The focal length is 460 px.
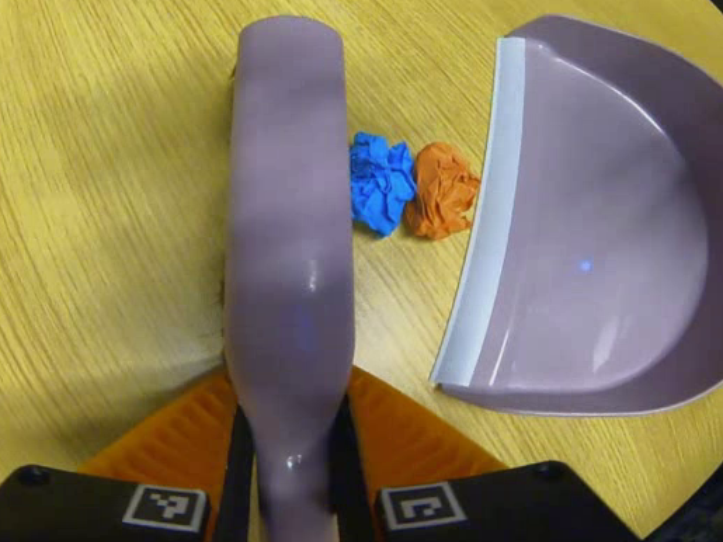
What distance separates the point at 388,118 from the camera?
0.559 ft

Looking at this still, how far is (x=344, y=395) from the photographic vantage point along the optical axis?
0.387 ft

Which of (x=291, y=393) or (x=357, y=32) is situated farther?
(x=357, y=32)

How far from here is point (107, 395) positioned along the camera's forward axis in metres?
0.136

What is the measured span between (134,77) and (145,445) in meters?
0.148

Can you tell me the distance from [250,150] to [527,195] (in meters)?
0.131

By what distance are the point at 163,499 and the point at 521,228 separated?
173 millimetres

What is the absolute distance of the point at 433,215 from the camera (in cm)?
16.7

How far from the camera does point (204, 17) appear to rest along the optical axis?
149mm

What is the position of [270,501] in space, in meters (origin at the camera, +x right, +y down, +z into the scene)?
(-0.022, 0.077, 0.110)

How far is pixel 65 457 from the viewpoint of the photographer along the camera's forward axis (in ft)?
0.424

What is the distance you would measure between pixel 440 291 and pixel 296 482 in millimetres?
98

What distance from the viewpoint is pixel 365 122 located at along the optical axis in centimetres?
16.8

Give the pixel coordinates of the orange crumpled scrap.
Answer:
(444,190)

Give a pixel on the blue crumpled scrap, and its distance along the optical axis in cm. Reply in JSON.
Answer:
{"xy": [381, 181], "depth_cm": 15.4}

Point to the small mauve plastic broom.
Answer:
(288, 238)

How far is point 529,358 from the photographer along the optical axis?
0.604 ft

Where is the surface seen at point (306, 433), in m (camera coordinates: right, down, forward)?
(-0.013, 0.049, 0.110)
